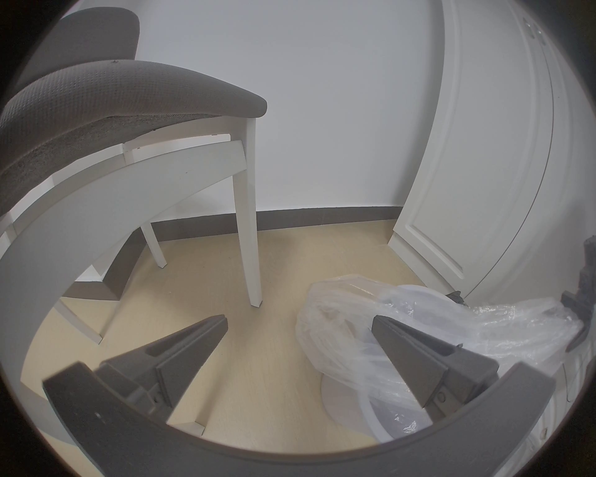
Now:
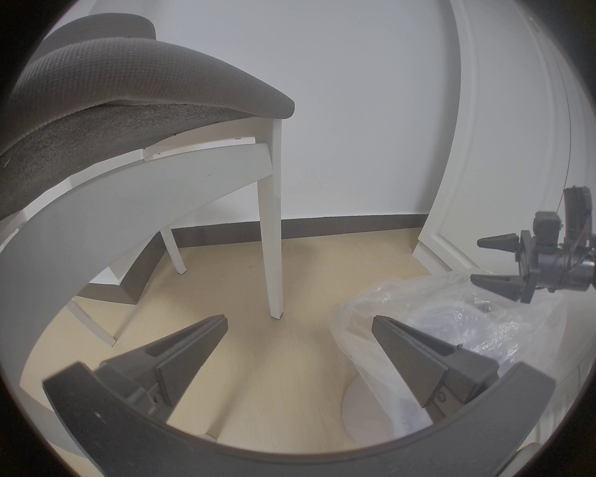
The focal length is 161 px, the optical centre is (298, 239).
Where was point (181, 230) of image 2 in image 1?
[160, 224]
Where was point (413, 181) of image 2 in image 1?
[389, 174]
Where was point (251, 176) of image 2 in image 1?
[226, 172]
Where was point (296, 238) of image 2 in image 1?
[274, 230]
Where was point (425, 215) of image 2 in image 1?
[400, 207]
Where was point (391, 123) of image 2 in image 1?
[369, 118]
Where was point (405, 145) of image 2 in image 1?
[382, 140]
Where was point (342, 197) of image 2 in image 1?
[319, 189]
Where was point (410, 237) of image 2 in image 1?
[385, 228]
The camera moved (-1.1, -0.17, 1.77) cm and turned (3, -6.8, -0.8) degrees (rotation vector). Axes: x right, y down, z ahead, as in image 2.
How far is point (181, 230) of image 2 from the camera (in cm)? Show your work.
In image 1: (160, 224)
Lens distortion: too large to triangulate
Depth by eye: about 55.0 cm
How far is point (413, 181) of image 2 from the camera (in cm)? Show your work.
In image 1: (389, 174)
Lens distortion: too large to triangulate
Depth by eye: about 65.7 cm
